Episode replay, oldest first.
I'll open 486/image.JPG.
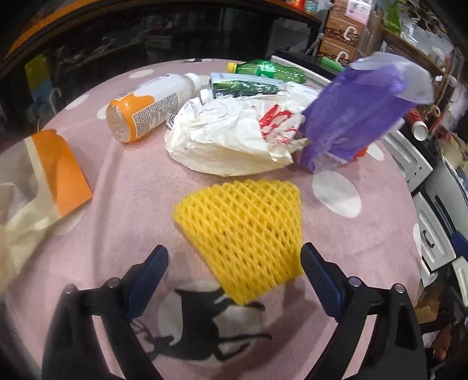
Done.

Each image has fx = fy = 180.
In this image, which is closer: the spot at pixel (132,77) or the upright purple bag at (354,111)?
the upright purple bag at (354,111)

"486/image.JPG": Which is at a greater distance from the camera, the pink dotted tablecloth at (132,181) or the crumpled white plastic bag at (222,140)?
the pink dotted tablecloth

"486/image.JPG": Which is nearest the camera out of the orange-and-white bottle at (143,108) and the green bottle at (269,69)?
the orange-and-white bottle

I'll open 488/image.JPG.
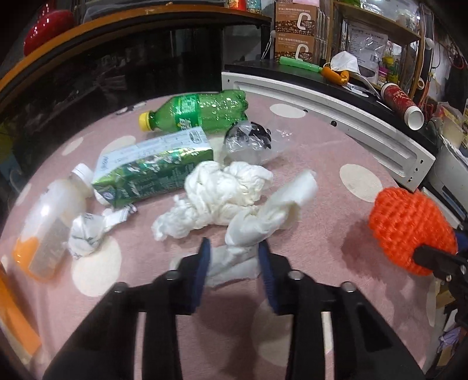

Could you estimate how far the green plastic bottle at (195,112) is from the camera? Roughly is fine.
21 centimetres

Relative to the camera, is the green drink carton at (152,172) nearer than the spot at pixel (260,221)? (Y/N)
N

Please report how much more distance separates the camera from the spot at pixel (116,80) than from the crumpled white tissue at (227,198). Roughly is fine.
98 centimetres

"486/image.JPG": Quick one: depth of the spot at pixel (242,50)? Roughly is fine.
101 centimetres

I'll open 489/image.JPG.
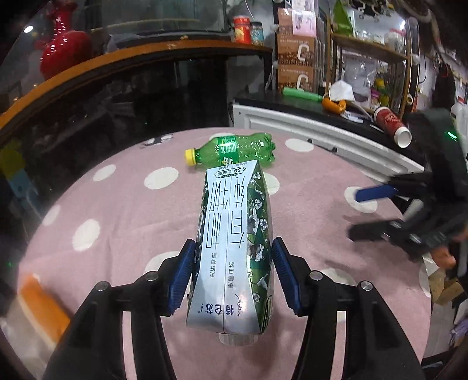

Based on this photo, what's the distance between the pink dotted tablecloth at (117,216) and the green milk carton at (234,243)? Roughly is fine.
25 centimetres

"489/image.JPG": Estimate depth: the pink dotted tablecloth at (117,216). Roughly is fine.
26 centimetres

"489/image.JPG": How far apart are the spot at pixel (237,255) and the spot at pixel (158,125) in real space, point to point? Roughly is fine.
134 centimetres

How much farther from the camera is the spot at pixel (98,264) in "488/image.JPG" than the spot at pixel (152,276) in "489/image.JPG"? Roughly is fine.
5 centimetres

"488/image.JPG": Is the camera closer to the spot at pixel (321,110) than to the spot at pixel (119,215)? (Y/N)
N

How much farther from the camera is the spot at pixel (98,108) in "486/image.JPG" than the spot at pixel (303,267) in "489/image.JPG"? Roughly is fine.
15 centimetres

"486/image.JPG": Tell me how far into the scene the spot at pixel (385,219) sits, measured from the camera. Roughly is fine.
17 centimetres

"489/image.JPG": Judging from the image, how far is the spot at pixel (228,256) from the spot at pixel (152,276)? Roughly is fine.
4 centimetres

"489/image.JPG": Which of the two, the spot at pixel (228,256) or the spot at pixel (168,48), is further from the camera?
the spot at pixel (168,48)

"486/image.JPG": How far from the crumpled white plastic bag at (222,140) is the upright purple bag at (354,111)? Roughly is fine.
10 centimetres

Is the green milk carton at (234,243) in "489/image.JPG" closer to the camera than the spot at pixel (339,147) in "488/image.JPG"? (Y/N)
Y

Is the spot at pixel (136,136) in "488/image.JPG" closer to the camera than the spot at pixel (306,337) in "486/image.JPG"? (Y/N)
N

